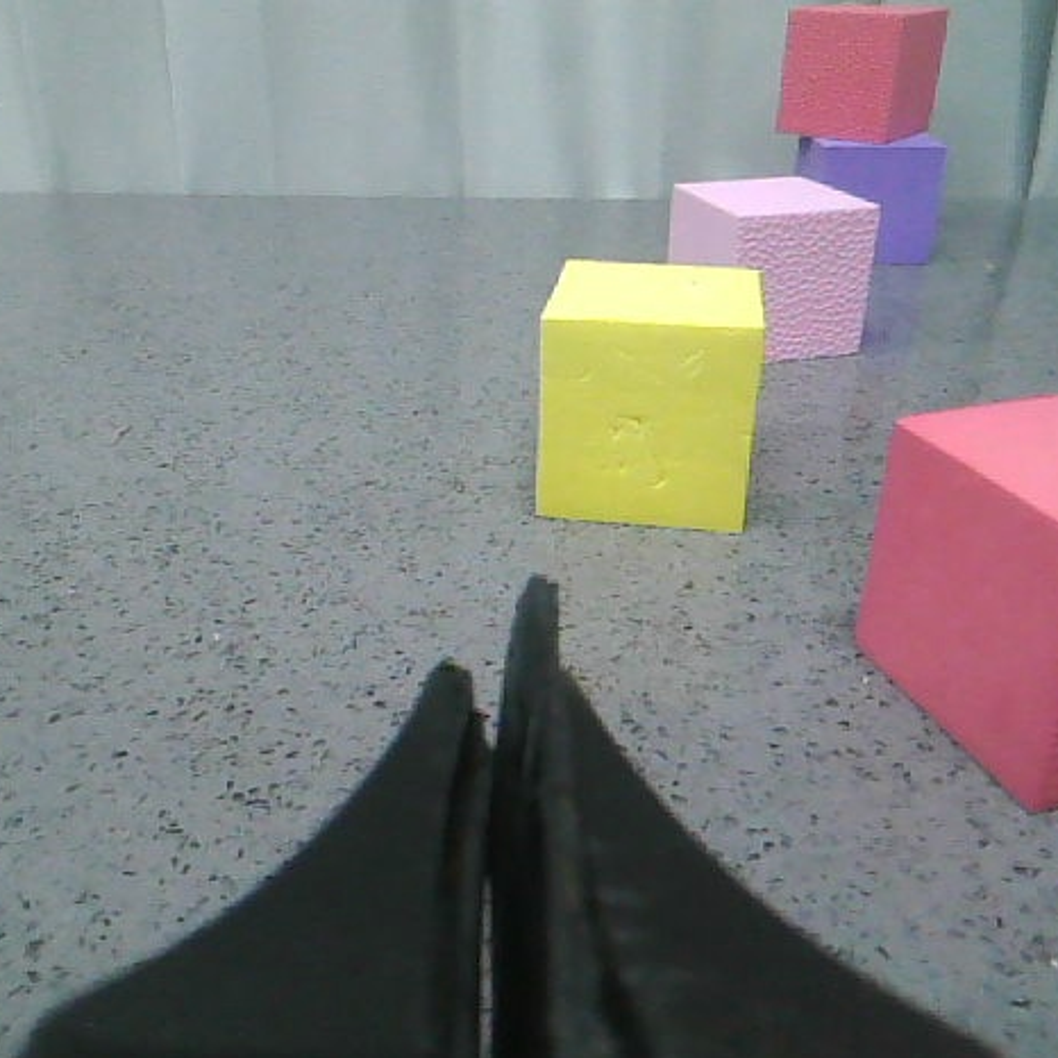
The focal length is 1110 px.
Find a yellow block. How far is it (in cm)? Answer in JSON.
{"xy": [650, 346], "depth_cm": 29.8}
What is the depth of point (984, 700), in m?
0.225
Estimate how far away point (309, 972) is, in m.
0.064
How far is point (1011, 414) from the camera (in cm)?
24.4
